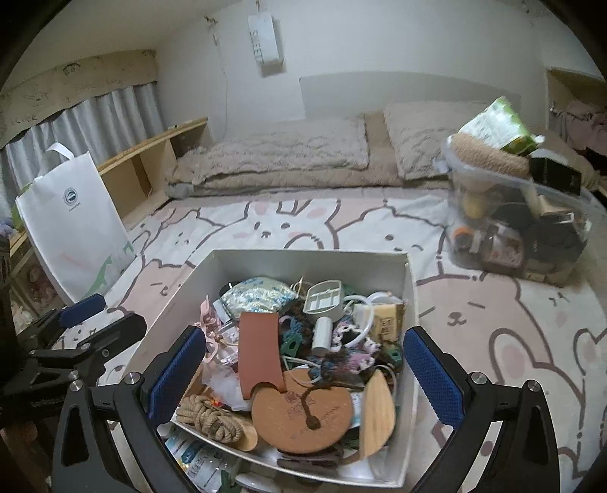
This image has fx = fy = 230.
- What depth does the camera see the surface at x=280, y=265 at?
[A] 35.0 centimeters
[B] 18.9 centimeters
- [A]
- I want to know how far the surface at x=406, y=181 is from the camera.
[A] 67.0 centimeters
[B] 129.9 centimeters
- [A]
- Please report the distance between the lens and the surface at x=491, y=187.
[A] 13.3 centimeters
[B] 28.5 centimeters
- [B]
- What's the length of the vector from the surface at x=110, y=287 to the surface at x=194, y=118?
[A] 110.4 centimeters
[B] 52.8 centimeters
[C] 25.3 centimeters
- [A]
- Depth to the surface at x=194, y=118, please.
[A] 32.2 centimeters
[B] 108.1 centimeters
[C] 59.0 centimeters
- [B]
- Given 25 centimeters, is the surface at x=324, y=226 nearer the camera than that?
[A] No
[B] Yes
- [A]
